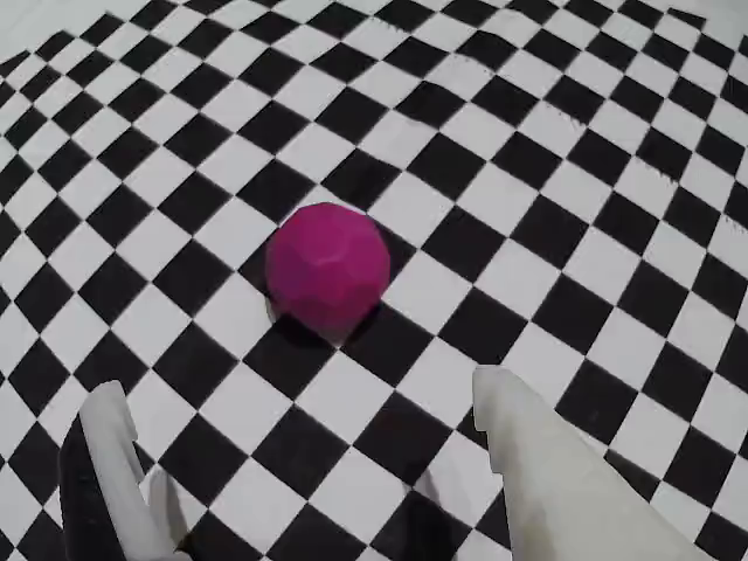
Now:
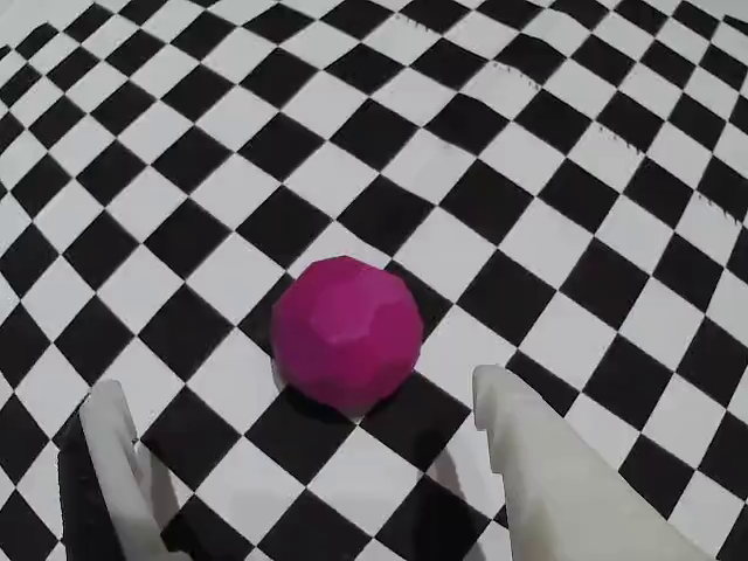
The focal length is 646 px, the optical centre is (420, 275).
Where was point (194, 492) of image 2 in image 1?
[197, 411]
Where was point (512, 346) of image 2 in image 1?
[468, 283]
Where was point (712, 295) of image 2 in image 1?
[648, 242]
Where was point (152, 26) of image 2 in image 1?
[160, 31]
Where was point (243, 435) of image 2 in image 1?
[241, 360]
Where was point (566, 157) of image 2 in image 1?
[515, 130]
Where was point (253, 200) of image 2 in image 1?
[250, 170]
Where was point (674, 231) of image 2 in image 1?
[613, 189]
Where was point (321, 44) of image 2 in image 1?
[307, 44]
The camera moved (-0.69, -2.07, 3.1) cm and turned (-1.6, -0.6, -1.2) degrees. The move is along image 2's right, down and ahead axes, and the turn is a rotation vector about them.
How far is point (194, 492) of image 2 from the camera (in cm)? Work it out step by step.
In image 1: (197, 411)
Lens distortion: too large to triangulate
Depth by eye ≈ 14.0 cm
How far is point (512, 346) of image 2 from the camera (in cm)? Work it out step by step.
In image 1: (468, 283)
Lens distortion: small
Corrected for the turn = (468, 283) rotated by (1.6, 0.6, 1.2) degrees = (475, 266)
Shift in y = 266 - 346 = -80 px
Pixels from centre = 266 - 275 = -9 px
Depth = (focal length × move down - pixels from centre × move ahead) / shift = (646 × (-2.07) - (-9) × 3.1) / (-80) = (-1337.22 - (-27.9)) / (-80) = -1309.32 / (-80) = 16.4 cm
